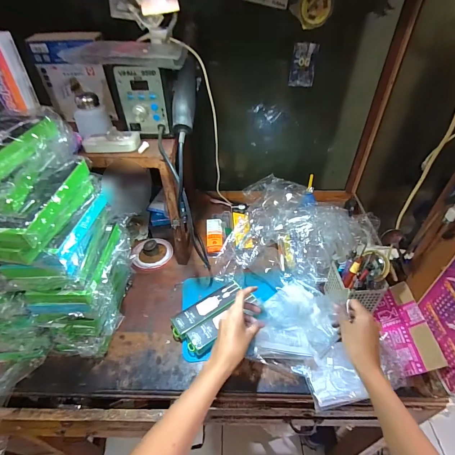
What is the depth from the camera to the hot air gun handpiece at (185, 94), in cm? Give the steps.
Edge pixels: (189, 54), (185, 134)
True size across the line of sight ≈ 13.4 cm
Size in pixels = √((189 − 185)² + (134 − 54)²) = 80 px
Focal length ≈ 280 px
Depth = focal length × true size ÷ size in pixels = 280 × 13.4 ÷ 80 = 46.9 cm
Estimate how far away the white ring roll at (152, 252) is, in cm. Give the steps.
Edge pixels: (131, 254), (173, 254)
True size across the line of sight ≈ 10.6 cm
Size in pixels = 173 − 131 = 42 px
Depth = focal length × true size ÷ size in pixels = 280 × 10.6 ÷ 42 = 70.7 cm
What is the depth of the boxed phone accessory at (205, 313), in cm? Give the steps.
Edge pixels: (172, 332), (238, 285)
True size across the line of sight ≈ 16.9 cm
Size in pixels = √((238 − 172)² + (332 − 285)²) = 81 px
Depth = focal length × true size ÷ size in pixels = 280 × 16.9 ÷ 81 = 58.4 cm
